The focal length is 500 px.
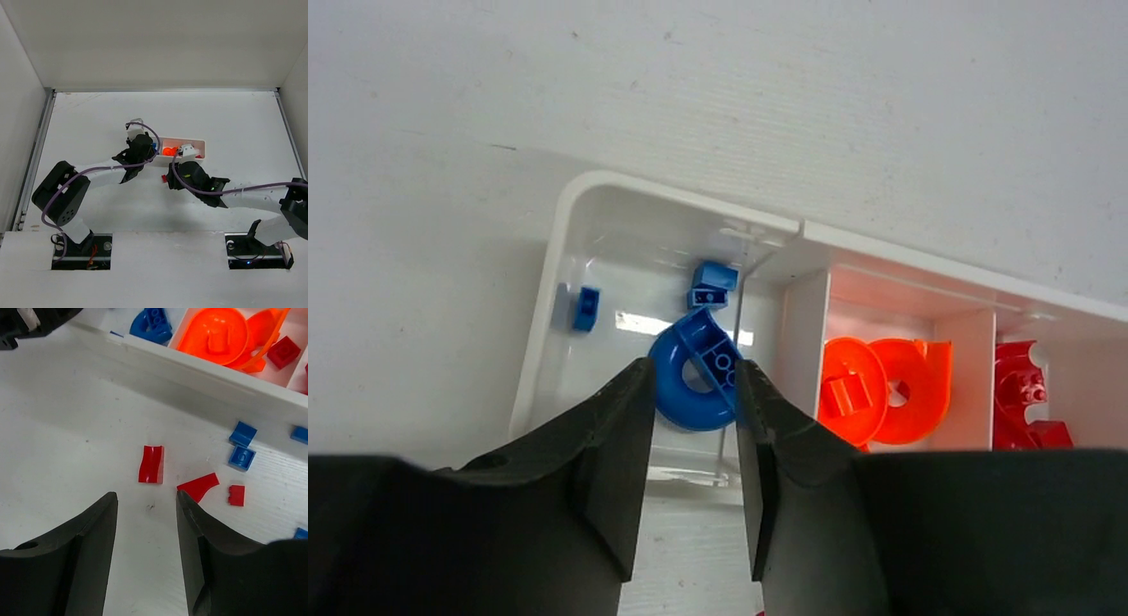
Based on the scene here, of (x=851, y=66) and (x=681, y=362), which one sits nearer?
(x=681, y=362)

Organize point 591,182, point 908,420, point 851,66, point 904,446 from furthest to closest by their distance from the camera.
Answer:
point 851,66, point 904,446, point 908,420, point 591,182

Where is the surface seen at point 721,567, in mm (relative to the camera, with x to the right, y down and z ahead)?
(1, 109, 215)

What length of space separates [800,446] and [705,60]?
0.738 ft

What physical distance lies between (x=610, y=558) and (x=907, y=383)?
0.577ft

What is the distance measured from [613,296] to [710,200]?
0.068m

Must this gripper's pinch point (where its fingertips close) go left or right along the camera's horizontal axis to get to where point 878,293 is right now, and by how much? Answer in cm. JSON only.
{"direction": "right", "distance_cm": 7.7}

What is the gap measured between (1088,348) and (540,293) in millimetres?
272

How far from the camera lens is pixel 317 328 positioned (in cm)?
18.3

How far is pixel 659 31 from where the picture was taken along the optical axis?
0.244m

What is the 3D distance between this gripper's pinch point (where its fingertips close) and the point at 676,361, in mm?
62

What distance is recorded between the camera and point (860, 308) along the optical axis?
9.66 inches

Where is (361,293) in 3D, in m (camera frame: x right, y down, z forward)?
(-0.137, -0.008, 0.188)

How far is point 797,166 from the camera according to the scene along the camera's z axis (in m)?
0.257

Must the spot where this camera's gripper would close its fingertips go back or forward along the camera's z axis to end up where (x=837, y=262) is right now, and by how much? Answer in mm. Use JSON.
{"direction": "forward", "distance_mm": 48}

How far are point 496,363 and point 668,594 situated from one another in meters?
0.118

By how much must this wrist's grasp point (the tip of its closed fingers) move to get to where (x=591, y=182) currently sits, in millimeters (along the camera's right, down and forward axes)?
(-36, -59, 12)

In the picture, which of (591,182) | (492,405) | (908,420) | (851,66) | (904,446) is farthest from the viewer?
(851,66)

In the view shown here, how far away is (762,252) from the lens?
199 millimetres

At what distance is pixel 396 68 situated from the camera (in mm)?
204

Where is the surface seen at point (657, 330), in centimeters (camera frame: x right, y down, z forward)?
(-2.8, 0.7, 22.0)

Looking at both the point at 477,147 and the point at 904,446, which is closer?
the point at 477,147

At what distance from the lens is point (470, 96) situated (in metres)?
0.212

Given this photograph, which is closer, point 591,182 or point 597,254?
point 591,182

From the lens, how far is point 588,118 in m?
0.226

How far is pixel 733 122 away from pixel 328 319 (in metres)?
0.192

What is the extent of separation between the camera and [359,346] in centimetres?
18.6
